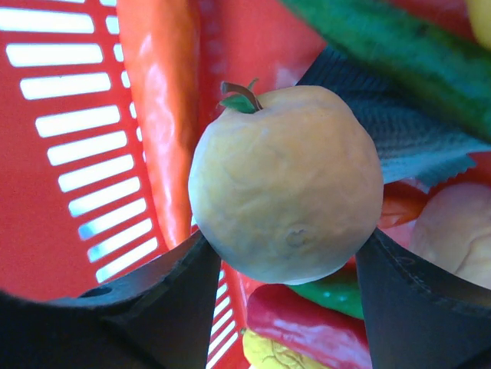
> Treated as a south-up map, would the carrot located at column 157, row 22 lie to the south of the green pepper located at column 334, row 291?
yes
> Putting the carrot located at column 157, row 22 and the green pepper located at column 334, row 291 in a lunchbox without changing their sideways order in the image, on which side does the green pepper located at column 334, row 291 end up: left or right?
right
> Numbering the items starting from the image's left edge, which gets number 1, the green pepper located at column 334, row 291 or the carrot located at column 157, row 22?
the carrot
